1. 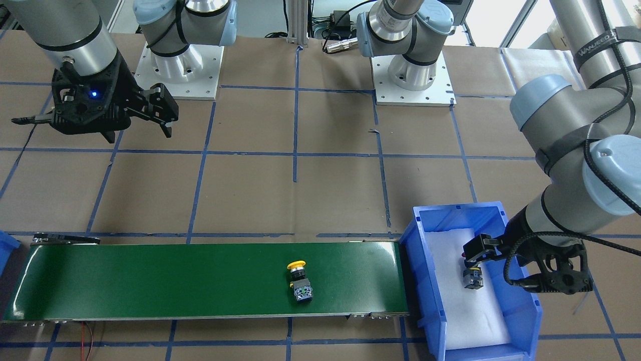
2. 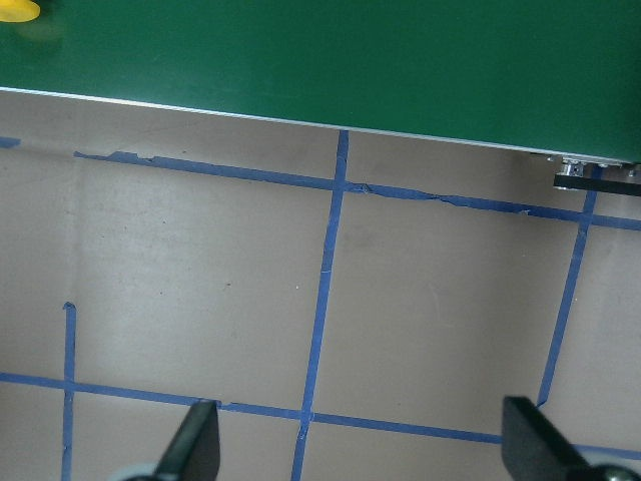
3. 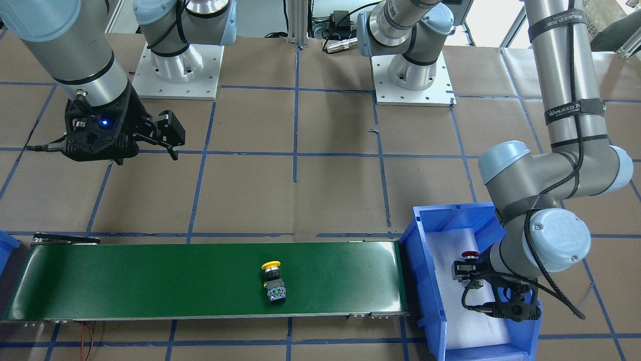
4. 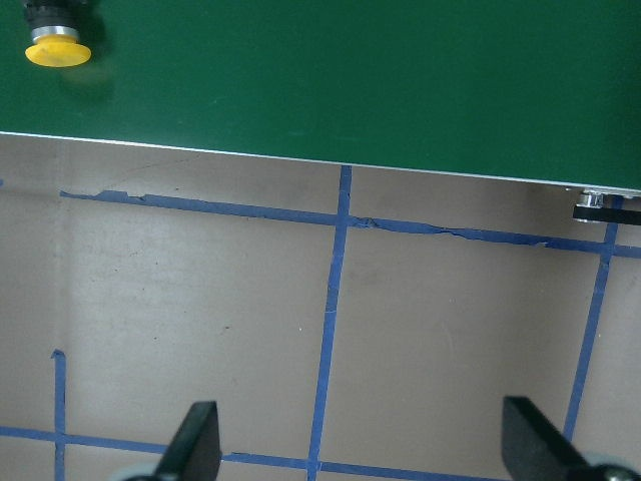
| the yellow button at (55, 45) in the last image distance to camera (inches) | 12 |
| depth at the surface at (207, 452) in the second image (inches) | 5 |
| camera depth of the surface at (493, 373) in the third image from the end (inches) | 18 |
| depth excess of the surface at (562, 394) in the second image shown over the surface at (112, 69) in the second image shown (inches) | 5 |
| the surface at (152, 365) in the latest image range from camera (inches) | 17 |
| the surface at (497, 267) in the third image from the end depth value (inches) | 18 |
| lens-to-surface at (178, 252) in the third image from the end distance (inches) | 18 |
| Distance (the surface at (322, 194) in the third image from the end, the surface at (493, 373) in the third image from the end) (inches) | 10 |
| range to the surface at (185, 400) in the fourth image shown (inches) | 17 |
